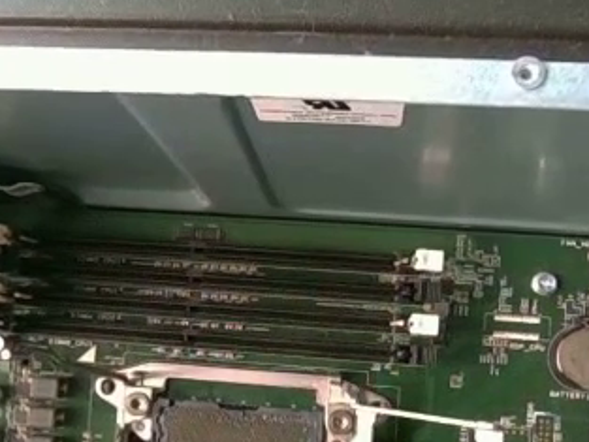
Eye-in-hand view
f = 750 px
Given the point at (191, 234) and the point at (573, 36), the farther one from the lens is the point at (191, 234).
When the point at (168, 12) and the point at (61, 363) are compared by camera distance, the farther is the point at (61, 363).
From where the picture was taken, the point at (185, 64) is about 11.6 centimetres away.
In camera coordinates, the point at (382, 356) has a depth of 24.6 centimetres.
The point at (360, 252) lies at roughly 25.4 centimetres from the camera.
